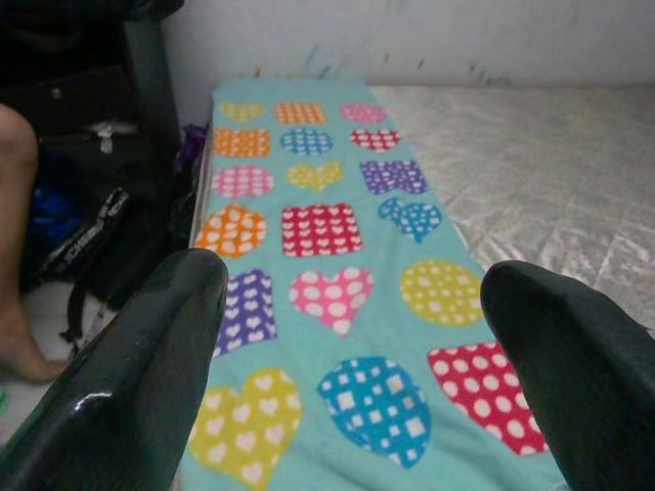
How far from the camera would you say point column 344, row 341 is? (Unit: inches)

21.5 inches

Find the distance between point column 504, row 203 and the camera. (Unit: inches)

33.7 inches

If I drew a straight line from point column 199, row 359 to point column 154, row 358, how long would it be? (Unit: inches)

0.8 inches

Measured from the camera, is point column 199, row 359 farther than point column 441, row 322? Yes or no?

no

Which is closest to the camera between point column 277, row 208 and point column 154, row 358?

point column 154, row 358

